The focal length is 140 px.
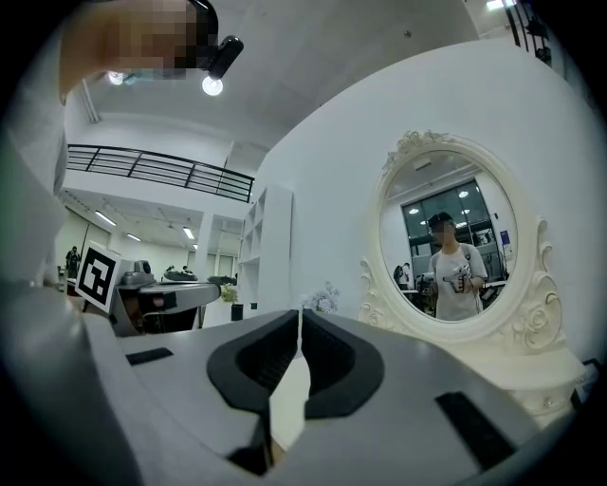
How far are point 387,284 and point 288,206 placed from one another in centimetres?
102.7

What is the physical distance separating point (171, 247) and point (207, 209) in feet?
9.459

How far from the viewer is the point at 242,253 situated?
1.680 meters

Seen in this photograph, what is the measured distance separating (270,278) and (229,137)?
4364 mm

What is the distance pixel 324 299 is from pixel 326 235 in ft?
1.349

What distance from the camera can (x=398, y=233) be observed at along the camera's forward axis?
494 millimetres

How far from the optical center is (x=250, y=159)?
12.838ft

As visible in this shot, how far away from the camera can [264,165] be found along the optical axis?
8.831 feet

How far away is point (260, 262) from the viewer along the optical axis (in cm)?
103.4

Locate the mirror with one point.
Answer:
(455, 247)

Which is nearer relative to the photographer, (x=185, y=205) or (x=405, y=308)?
(x=405, y=308)

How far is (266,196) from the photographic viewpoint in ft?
3.874

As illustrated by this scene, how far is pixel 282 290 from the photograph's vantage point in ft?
3.537

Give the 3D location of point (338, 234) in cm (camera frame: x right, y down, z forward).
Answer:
(18.2, -3.2, 75.4)

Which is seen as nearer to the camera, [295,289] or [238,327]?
[238,327]

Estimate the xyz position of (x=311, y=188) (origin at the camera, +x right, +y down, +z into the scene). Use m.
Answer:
(0.059, -0.400, 1.059)

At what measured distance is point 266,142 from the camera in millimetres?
3663

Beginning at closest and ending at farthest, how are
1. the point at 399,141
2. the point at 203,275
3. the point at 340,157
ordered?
the point at 399,141, the point at 340,157, the point at 203,275
